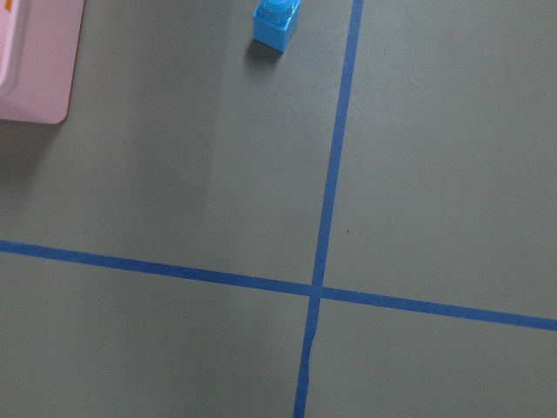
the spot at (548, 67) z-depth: 377mm.
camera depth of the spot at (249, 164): 360mm.
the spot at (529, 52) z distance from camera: 377mm.
